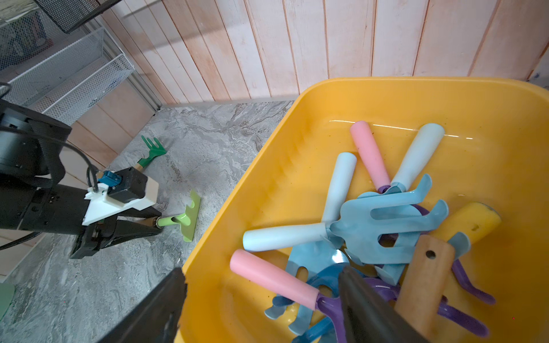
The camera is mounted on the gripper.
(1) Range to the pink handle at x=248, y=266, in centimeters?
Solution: Maybe 21.4 centimeters.
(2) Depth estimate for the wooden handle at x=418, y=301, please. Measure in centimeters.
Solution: 14.3 centimeters from the camera.
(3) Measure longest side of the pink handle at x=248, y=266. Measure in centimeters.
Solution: Approximately 9.9 centimeters.
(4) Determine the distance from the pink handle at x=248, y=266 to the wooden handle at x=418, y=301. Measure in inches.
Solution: My estimate is 5.9 inches.
